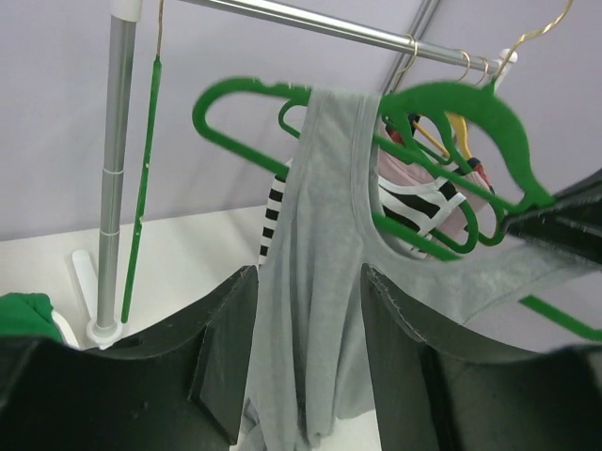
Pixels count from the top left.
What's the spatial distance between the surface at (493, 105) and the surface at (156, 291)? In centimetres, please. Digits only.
66.2
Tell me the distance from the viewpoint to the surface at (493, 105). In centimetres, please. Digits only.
25.6
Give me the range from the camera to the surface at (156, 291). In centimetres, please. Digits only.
71.7
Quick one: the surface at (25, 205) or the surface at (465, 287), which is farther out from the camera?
surface at (25, 205)
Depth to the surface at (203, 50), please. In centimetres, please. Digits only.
65.7
